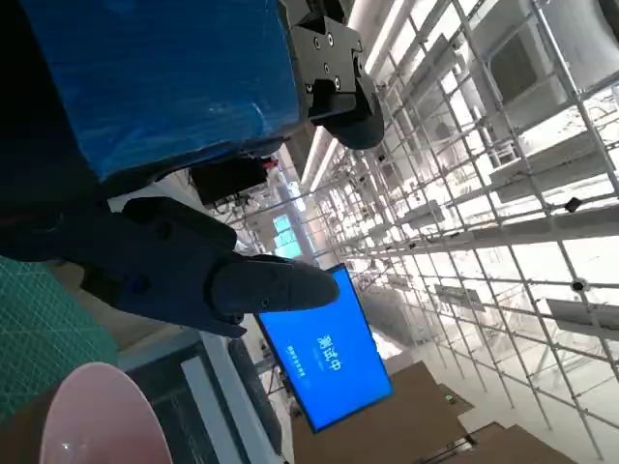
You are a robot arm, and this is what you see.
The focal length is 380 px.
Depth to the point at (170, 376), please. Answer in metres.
1.142 m from the camera.
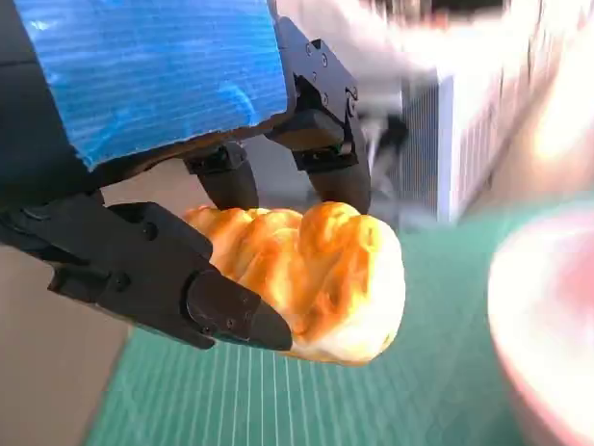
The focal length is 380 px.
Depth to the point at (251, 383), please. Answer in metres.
0.290 m from the camera.
